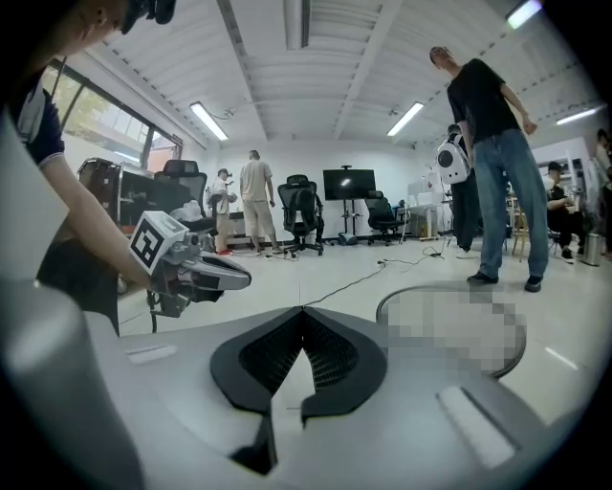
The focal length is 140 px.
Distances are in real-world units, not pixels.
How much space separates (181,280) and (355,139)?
14.680ft

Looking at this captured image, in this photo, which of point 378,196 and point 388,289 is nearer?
point 388,289

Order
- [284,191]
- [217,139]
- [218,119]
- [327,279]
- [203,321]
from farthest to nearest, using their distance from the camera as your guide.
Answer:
[217,139] → [218,119] → [284,191] → [327,279] → [203,321]

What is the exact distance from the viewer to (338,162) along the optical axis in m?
3.299

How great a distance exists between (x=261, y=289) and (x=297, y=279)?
0.300 meters

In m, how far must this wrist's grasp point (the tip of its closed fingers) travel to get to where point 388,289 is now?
0.911

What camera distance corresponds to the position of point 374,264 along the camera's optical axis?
1.371 m

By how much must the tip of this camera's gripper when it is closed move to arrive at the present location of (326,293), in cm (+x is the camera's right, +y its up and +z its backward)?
(14.6, -27.4, -75.1)

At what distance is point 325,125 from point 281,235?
2981 mm

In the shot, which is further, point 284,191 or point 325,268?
point 284,191

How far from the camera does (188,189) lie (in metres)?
1.109

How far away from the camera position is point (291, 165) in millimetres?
3292

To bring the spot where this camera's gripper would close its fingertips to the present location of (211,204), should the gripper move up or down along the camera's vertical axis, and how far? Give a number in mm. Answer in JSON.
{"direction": "up", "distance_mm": 358}

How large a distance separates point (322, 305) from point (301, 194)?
4.998ft

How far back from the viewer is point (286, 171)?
329.5 cm

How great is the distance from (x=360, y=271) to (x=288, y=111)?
11.209 feet

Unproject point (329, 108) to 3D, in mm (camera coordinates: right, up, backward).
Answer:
(542, 2841, -2426)

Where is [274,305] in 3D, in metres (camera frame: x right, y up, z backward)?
(-0.161, -0.357, -0.742)

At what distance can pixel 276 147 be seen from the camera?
3287 mm

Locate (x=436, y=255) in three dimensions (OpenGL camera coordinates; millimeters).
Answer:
(1617, -175, -1390)

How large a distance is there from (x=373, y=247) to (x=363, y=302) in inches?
76.13

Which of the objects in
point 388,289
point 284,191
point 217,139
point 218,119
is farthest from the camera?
point 217,139

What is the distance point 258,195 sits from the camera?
7.068 ft

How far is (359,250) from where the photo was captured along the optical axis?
7.272 feet

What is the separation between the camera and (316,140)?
3294 mm

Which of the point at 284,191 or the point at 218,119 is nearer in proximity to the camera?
the point at 284,191

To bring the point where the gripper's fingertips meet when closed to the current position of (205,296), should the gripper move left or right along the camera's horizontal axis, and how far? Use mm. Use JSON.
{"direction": "left", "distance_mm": 173}
